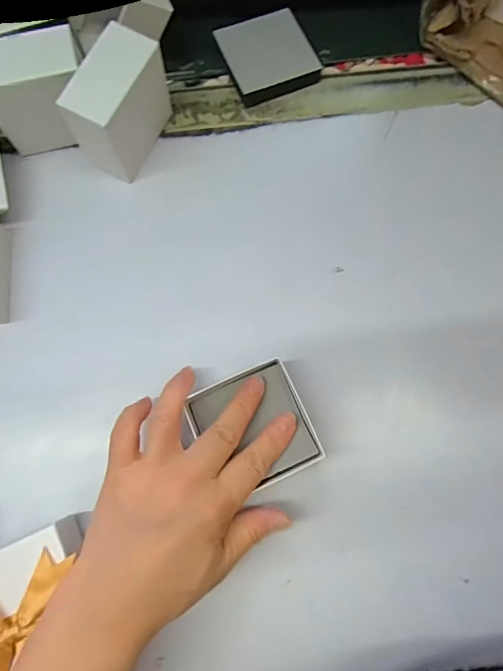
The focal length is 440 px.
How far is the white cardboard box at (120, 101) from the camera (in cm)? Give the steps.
Edge pixels: (156, 40), (88, 158)
Actual size ~ 9.3 cm
Apparent size = sqrt((156 - 88)**2 + (158 - 40)**2) = 136 px
Distance = focal length * actual size / apparent size = 440 * 9.3 / 136 = 30.1 cm
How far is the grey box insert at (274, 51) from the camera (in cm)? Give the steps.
Edge pixels: (228, 70), (308, 40)
Actual size ~ 6.6 cm
Apparent size = sqrt((308 - 228)**2 + (70 - 40)**2) = 85 px
Distance = focal length * actual size / apparent size = 440 * 6.6 / 85 = 34.2 cm
